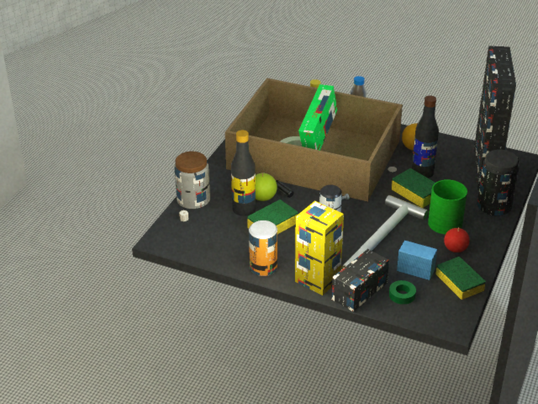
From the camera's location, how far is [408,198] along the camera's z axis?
2584 mm

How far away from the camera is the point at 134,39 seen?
15.816 feet

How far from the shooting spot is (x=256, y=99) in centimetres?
278.6

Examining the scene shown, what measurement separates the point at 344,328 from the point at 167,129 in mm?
1361

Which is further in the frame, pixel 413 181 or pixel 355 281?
pixel 413 181

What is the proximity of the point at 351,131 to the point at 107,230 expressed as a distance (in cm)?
120.2

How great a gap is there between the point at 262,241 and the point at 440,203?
18.23 inches

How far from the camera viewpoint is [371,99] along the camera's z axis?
275.6cm

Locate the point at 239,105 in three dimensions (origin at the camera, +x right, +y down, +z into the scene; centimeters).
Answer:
(-12.6, -41.8, 433.4)

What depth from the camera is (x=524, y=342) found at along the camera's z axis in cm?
256.3

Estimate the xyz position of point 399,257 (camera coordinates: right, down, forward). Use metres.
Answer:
(0.307, 0.131, 2.343)

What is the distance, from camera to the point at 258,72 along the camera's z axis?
4558 millimetres

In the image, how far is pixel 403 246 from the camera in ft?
7.692

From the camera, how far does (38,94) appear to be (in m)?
4.417

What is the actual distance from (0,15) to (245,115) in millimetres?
2283

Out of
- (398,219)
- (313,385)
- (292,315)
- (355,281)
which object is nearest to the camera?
(355,281)

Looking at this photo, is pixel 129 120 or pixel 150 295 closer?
pixel 150 295
